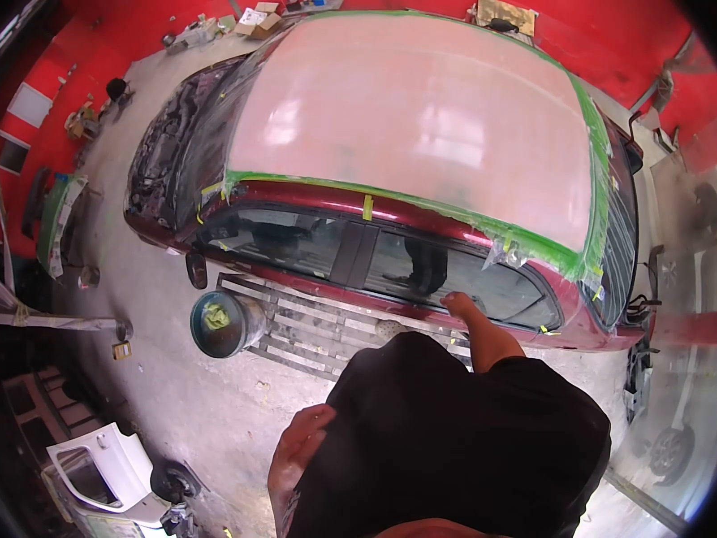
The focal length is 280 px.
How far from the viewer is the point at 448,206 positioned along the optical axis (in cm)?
74.0

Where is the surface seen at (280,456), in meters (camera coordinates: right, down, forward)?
(-0.103, 0.255, 0.301)

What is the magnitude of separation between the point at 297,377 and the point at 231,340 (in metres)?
1.192

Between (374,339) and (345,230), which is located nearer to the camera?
(345,230)

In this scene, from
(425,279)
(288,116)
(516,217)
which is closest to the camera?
(516,217)

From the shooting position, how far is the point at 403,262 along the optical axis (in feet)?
13.184

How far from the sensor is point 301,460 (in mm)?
290

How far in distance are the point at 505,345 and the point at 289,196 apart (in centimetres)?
73.0

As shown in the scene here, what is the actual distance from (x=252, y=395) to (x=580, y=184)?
2.820m

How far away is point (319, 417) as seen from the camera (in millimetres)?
347

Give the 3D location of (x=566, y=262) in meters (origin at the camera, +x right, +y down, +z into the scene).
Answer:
(0.684, -0.024, 0.717)

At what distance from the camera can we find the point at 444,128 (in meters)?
0.729

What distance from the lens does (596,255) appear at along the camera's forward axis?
2.454 feet

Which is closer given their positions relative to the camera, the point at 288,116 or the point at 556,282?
the point at 556,282

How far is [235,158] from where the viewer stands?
896 mm

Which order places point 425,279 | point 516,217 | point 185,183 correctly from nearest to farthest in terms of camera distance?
point 516,217 < point 425,279 < point 185,183

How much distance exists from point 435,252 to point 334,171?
54.7cm

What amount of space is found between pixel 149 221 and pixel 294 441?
215.3 cm

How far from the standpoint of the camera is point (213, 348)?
1.159 m

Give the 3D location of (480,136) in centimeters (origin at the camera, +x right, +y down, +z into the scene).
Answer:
(38.4, -40.9, 72.9)

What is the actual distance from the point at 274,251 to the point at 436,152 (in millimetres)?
1142

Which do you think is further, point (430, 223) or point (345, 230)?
point (345, 230)

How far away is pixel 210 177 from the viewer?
1011mm
